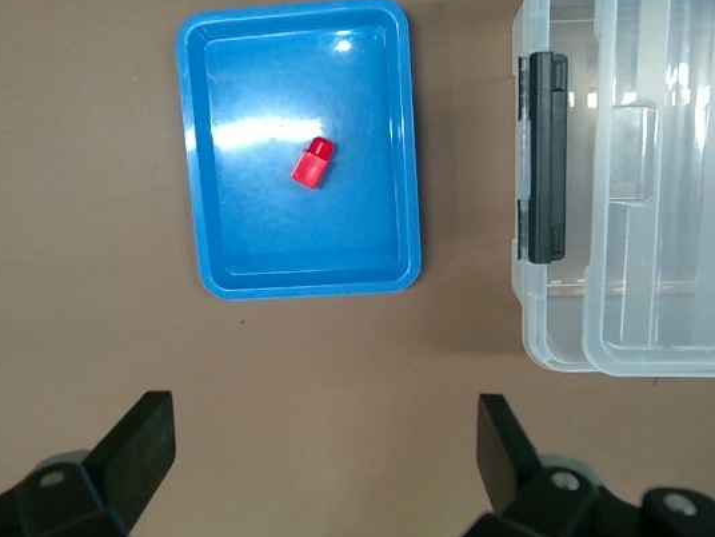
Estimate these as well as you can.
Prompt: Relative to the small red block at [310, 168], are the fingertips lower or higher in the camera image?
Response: Lower

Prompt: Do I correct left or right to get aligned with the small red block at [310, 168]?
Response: Left

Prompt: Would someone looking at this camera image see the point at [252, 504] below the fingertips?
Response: Yes

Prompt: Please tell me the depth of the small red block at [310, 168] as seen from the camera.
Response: Around 58.8 centimetres

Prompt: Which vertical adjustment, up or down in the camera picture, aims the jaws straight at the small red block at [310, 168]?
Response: Up

